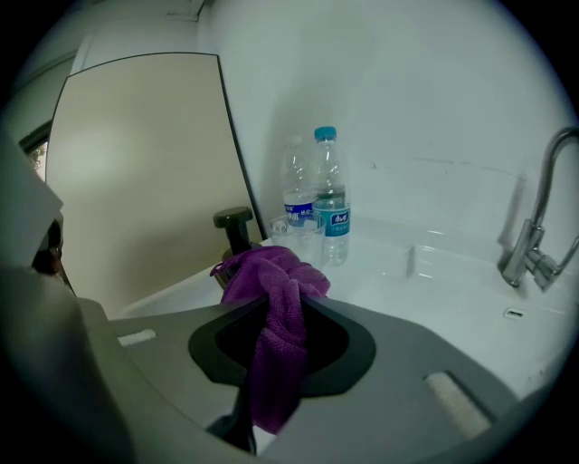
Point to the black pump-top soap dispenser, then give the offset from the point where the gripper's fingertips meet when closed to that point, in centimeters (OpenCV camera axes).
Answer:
(232, 225), offset (-4.5, -5.7, 1.3)

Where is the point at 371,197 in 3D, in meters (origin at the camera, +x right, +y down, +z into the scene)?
(0.188, -0.075, 0.283)

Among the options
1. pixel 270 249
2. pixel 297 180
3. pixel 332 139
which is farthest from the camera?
pixel 297 180

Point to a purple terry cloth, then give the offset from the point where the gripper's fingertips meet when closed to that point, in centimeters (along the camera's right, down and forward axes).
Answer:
(269, 271), offset (-1.0, -1.7, 0.7)

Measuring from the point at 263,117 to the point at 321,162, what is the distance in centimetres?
39.4

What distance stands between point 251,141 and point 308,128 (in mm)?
292

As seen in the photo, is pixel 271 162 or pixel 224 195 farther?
pixel 224 195

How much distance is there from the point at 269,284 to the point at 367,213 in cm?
29.5

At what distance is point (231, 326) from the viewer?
6.1 centimetres

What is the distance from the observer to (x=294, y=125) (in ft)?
1.130

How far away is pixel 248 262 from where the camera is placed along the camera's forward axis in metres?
0.120

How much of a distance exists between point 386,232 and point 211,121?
2.635 ft

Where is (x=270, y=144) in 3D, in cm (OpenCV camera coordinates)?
(-6.9, -30.3, 43.9)

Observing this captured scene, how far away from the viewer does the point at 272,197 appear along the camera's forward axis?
21.06 inches

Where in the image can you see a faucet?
(524, 254)

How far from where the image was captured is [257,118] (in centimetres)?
42.8

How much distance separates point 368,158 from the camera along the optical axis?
255mm

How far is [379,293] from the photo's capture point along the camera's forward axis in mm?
172

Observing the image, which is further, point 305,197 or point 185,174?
point 185,174

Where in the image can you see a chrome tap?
[533,227]

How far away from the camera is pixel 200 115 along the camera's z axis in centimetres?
45.2
